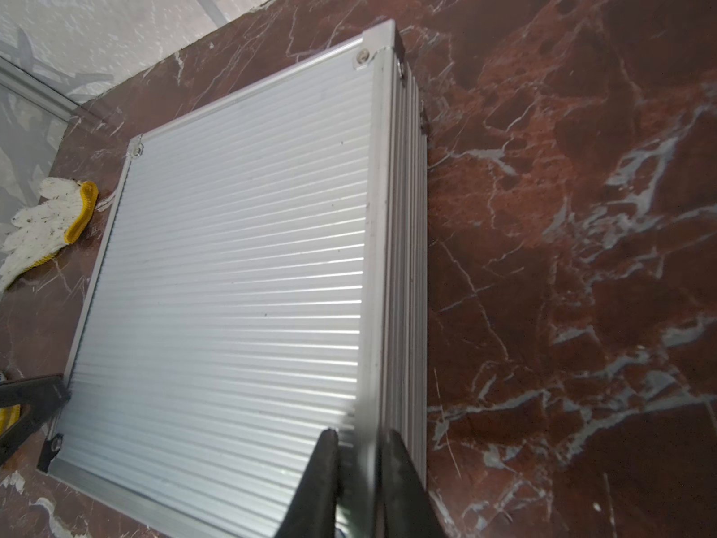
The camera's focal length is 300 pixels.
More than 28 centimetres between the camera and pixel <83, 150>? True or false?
True.
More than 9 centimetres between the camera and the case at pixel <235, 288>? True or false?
True.
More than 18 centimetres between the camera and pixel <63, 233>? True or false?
True.
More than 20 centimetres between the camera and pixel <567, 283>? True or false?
False.
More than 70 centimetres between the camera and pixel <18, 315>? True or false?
False.
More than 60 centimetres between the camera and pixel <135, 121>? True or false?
False.
